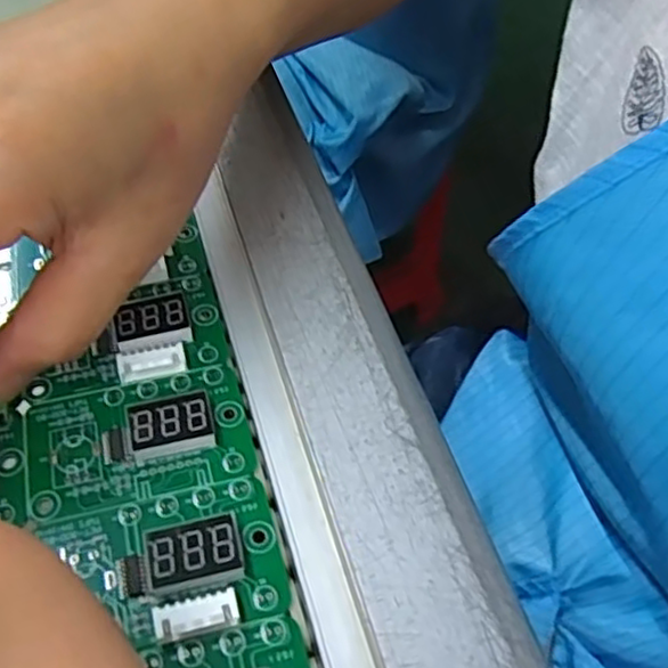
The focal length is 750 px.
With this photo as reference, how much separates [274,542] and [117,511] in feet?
0.139

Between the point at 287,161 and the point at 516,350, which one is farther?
the point at 516,350

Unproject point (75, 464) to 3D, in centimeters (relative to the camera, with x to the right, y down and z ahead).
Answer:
(-7.2, 3.6, 20.4)

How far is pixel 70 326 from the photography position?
0.188m

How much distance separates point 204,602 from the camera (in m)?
0.181

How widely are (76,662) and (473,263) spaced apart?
1.093 m

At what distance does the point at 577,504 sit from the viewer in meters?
0.313

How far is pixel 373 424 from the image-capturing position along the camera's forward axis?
20.5cm

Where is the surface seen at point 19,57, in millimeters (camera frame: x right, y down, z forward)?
(-70, -62, 155)

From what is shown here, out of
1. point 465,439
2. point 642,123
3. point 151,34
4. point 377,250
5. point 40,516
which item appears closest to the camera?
point 151,34

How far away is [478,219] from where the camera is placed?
1159mm

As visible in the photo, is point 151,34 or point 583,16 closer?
point 151,34

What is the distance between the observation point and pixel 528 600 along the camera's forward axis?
323 millimetres

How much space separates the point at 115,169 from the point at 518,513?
23.3cm

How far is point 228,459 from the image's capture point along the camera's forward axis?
20.9 cm

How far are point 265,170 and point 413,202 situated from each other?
1.809 feet

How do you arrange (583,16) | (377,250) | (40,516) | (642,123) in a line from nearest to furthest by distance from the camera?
(40,516), (642,123), (583,16), (377,250)

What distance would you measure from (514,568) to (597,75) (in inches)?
7.70

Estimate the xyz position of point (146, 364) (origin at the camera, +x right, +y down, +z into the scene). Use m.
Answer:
(-0.056, 0.008, 0.219)

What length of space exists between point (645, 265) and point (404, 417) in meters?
0.074

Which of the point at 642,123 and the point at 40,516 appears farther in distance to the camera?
the point at 642,123

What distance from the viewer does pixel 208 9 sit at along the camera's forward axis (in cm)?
18.7

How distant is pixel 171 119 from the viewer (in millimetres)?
174
